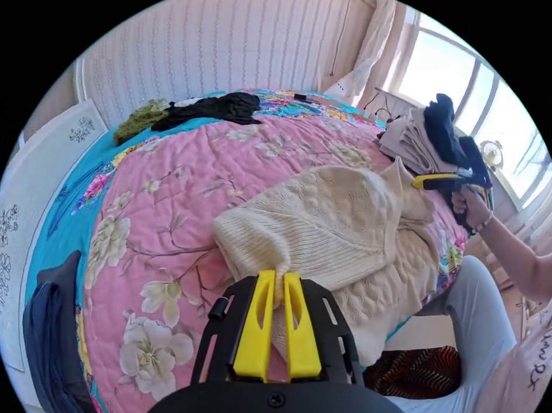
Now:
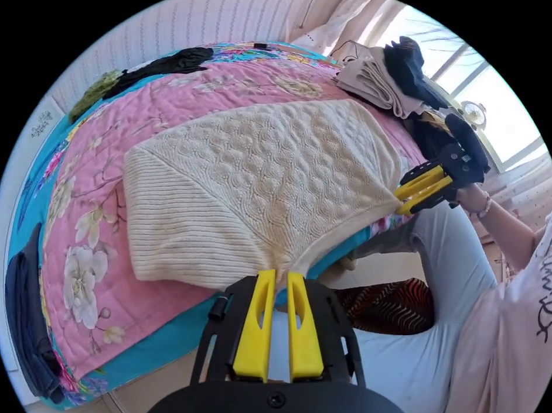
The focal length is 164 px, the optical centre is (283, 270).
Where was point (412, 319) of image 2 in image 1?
[442, 382]
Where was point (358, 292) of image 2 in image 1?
[395, 355]
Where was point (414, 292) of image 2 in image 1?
[446, 358]
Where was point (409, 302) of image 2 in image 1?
[442, 368]
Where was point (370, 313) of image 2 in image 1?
[407, 378]
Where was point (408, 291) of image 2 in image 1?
[442, 358]
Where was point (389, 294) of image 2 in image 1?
[425, 361]
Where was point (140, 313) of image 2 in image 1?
hidden
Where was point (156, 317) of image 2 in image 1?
hidden
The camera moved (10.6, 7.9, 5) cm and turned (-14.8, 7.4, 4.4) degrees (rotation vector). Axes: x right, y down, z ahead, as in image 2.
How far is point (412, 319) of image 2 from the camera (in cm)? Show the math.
Same point in image 1: (442, 382)
Lens distortion: too large to triangulate
Depth ≈ 35.0 cm
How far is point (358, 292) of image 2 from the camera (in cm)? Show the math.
Same point in image 1: (395, 355)
Lens distortion: too large to triangulate
Depth ≈ 56.9 cm
